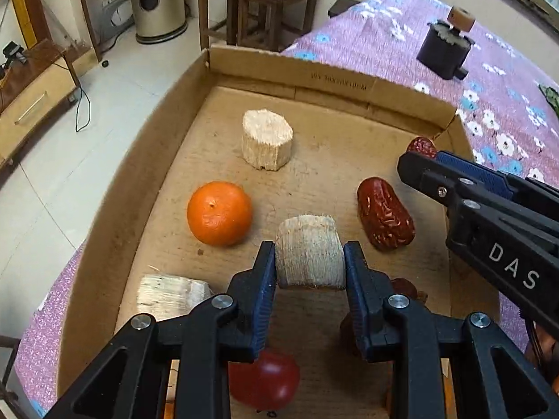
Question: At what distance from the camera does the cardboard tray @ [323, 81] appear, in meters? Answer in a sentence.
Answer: In camera coordinates, the cardboard tray @ [323, 81] has a depth of 0.194 meters.

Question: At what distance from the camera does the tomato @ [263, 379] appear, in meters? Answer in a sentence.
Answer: In camera coordinates, the tomato @ [263, 379] has a depth of 0.087 meters.

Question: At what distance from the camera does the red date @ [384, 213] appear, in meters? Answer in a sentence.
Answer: In camera coordinates, the red date @ [384, 213] has a depth of 0.145 meters.

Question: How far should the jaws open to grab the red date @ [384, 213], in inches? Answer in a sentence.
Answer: In reality, the red date @ [384, 213] is 1.0 inches wide.

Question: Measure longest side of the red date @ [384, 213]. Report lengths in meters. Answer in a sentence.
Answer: The real-world length of the red date @ [384, 213] comes to approximately 0.044 meters.

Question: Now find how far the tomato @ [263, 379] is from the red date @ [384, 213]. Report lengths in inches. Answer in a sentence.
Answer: The actual distance between the red date @ [384, 213] and the tomato @ [263, 379] is close to 4.0 inches.

